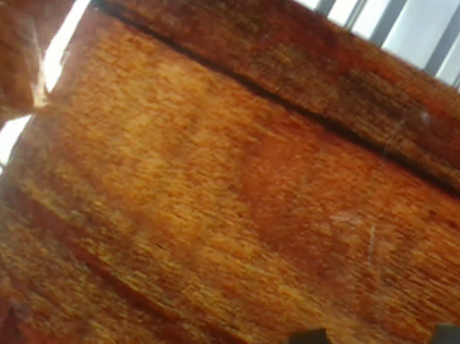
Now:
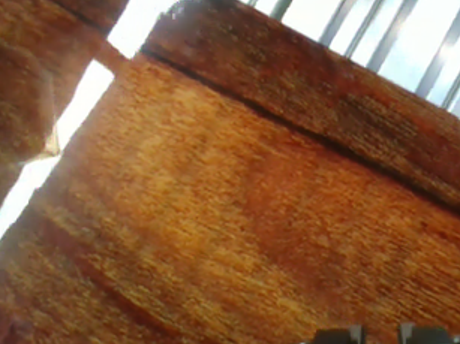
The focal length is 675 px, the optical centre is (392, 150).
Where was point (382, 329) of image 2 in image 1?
[388, 319]
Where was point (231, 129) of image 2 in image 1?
[223, 108]
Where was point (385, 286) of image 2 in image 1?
[391, 276]
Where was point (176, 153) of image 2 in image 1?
[165, 134]
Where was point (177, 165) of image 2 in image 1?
[167, 147]
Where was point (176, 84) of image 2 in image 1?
[160, 58]
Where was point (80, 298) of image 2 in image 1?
[76, 282]
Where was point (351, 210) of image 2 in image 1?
[354, 196]
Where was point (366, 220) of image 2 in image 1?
[370, 208]
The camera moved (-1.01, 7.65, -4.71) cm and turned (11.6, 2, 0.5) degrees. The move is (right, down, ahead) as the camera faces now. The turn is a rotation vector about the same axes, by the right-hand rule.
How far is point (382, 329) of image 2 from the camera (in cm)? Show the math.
Same point in image 1: (388, 319)
Lens distortion: small
With the camera's turn undone = (388, 319) rotated by (-11.6, -2, -0.5) degrees = (365, 475)
Disparity in y = 475 - 329 = 146 px
Pixels from centre = 475 - 150 = 325 px
Depth = (focal length * move down - pixels from centre * move ahead) / disparity = (675 * 7.65 - 325 * (-4.71)) / 146 = (5163.75 - (-1530.75)) / 146 = 6694.5 / 146 = 45.9 cm
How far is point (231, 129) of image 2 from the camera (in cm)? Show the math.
Same point in image 1: (223, 108)
Lens distortion: small
With the camera's turn undone = (223, 108) rotated by (-11.6, -2, -0.5) degrees = (196, 247)
Disparity in y = 247 - 129 = 118 px
Pixels from centre = 247 - 150 = 97 px
Depth = (focal length * move down - pixels from centre * move ahead) / disparity = (675 * 7.65 - 97 * (-4.71)) / 118 = (5163.75 - (-456.87)) / 118 = 5620.62 / 118 = 47.6 cm
